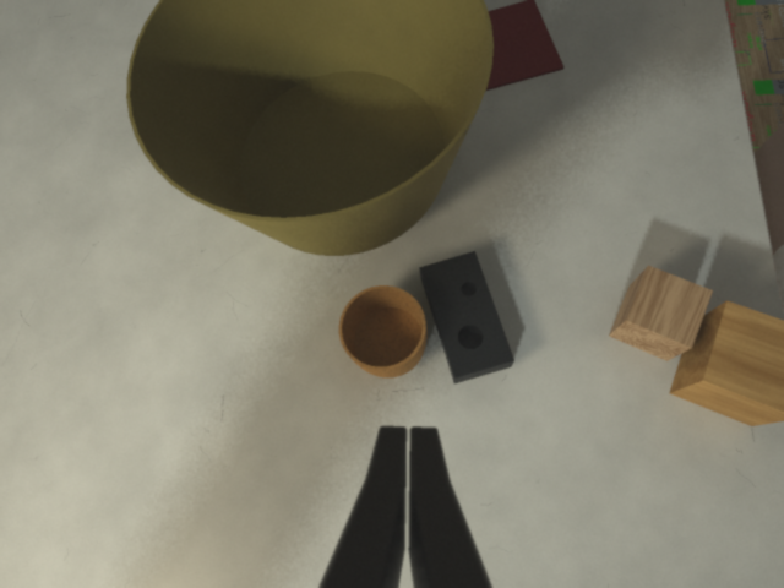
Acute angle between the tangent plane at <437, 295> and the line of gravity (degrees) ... 90
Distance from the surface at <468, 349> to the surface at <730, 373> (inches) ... 5.2
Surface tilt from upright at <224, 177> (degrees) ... 13
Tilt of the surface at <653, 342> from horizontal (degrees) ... 90
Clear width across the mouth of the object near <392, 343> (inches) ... 1.8
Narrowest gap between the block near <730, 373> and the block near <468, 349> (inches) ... 3.6
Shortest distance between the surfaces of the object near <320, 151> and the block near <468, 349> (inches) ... 1.1
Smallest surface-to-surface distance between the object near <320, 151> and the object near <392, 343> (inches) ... 1.2
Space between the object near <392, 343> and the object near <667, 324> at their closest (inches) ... 4.3
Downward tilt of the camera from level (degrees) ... 71
